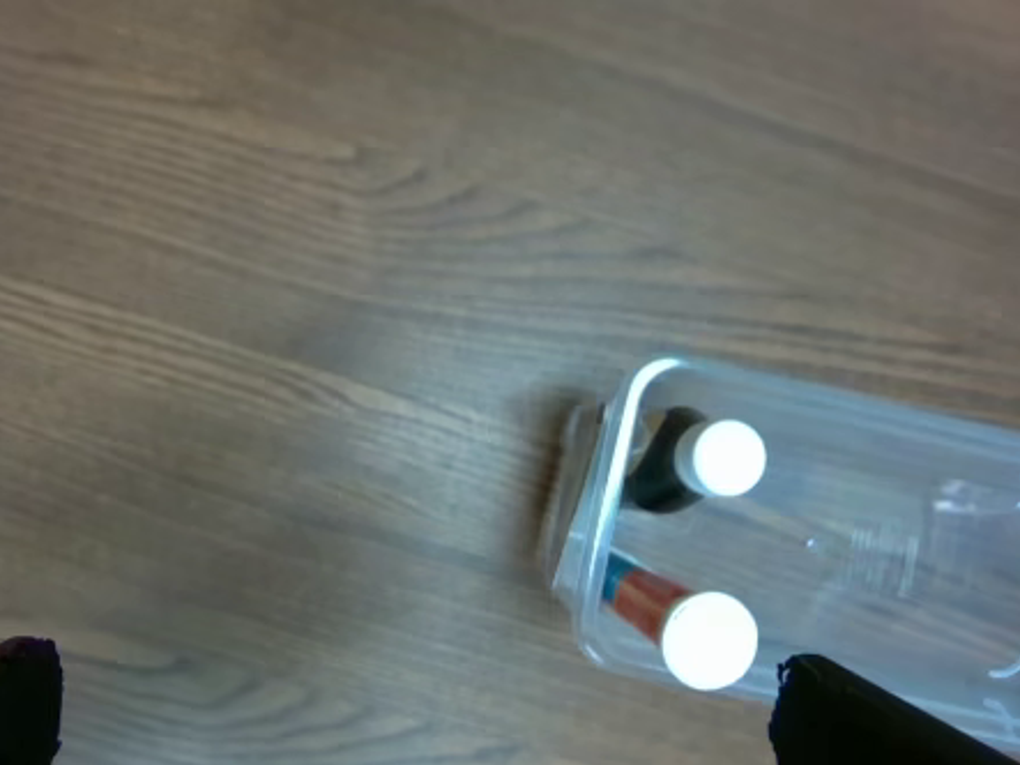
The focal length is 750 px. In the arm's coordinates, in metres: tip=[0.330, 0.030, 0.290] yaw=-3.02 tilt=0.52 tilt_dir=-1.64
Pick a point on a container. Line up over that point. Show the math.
Container: pixel (926, 551)
Spot straight below the gripper: (352, 513)
Error right in the image ≈ 0.322 m
Error up in the image ≈ -0.022 m
Image right, in the arm's axes = (cos(yaw), sin(yaw)) = (cos(-3.02), sin(-3.02)) = (-0.993, -0.121)
Image up, in the arm's axes = (-sin(yaw), cos(yaw)) = (0.121, -0.993)
Move = error right × image right + error up × image up = 0.322 × (-0.993, -0.121) + (-0.022) × (0.121, -0.993) = (-0.322, -0.017) m
Target = tip + move = (0.330, 0.030) + (-0.322, -0.017) = (0.008, 0.013) m
Distance to move = √((-0.322)² + (-0.017)²) = 0.322 m
Already lined up (within 0.02 m)? 0.322 ≥ 0.02, so no
